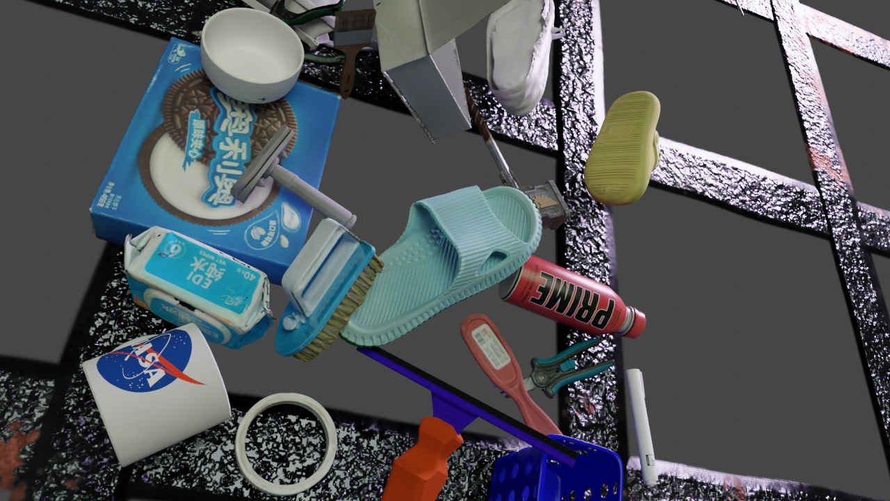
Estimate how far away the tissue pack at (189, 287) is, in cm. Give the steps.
Edges: (123, 253), (272, 323)
Real size across the view ~ 15.2 cm
Size in pixels = sqrt((272 - 123)**2 + (323 - 253)**2) = 165 px
Focal length ~ 640 px
Depth = focal length * real size / size in pixels = 640 * 15.2 / 165 = 59.0 cm
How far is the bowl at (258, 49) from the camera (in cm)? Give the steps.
Edges: (200, 54), (304, 54)
Real size across the view ~ 11.1 cm
Size in pixels = 304 - 200 = 104 px
Depth = focal length * real size / size in pixels = 640 * 11.1 / 104 = 68.3 cm
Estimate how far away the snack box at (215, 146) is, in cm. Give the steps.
Edges: (118, 146), (312, 214)
Real size across the view ~ 21.9 cm
Size in pixels = sqrt((312 - 118)**2 + (214 - 146)**2) = 206 px
Depth = focal length * real size / size in pixels = 640 * 21.9 / 206 = 68.0 cm
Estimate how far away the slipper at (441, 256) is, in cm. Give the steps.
Edges: (340, 333), (541, 222)
Real size across the view ~ 24.7 cm
Size in pixels = sqrt((541 - 340)**2 + (333 - 222)**2) = 230 px
Depth = focal length * real size / size in pixels = 640 * 24.7 / 230 = 68.7 cm
